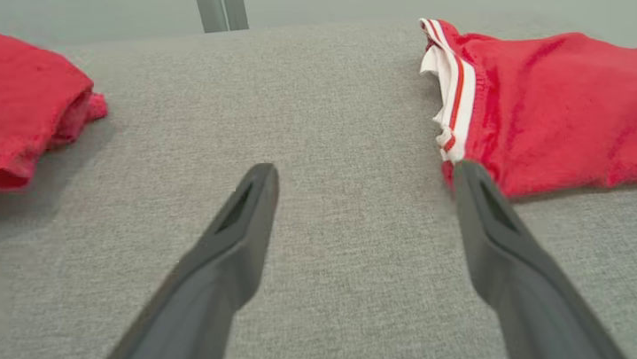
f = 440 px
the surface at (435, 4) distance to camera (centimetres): 72
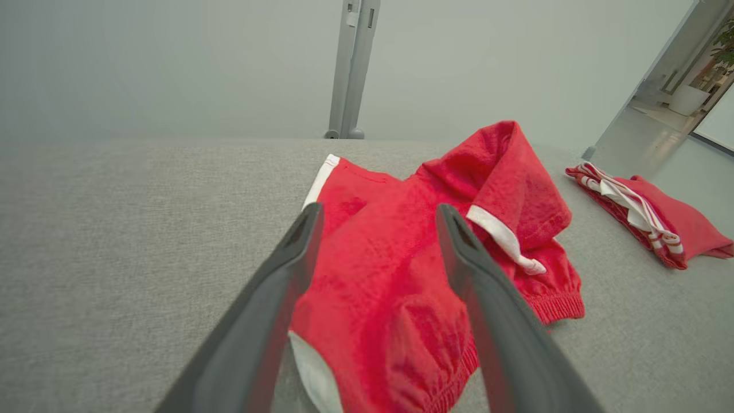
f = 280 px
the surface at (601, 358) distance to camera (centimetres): 19
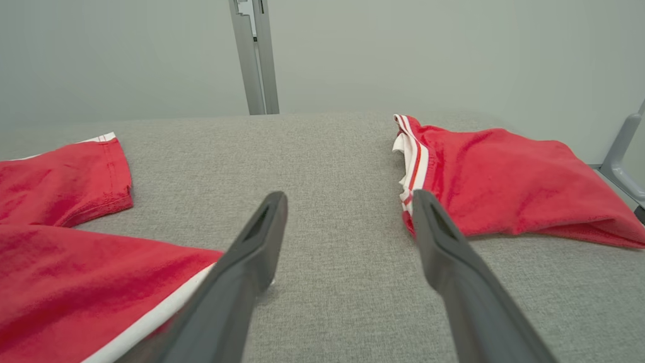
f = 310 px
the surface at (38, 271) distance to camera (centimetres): 19
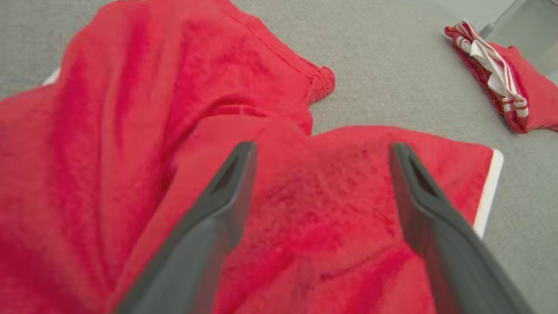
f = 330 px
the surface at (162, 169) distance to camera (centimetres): 15
